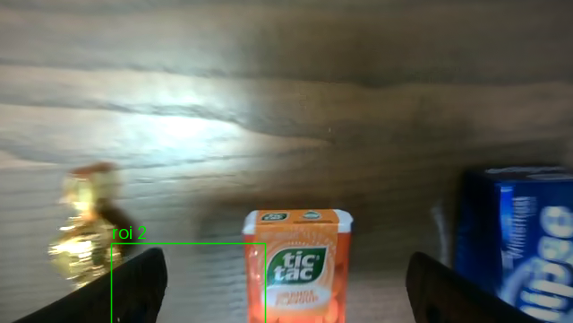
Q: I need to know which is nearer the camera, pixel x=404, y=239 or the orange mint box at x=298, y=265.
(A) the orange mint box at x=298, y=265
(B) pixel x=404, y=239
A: A
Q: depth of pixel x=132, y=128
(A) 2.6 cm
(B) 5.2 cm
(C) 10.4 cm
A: C
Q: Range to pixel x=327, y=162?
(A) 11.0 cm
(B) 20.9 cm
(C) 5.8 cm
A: A
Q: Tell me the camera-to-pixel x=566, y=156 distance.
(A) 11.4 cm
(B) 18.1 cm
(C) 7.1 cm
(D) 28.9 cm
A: A
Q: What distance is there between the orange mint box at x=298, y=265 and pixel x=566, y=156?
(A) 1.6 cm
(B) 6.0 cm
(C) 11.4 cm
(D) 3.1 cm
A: C
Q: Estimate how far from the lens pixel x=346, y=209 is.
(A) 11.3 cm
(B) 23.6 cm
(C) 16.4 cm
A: A
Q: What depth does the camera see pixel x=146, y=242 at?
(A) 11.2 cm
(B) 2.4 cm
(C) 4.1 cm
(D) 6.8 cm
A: A
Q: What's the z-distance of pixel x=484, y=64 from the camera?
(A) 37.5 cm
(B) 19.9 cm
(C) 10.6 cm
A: C
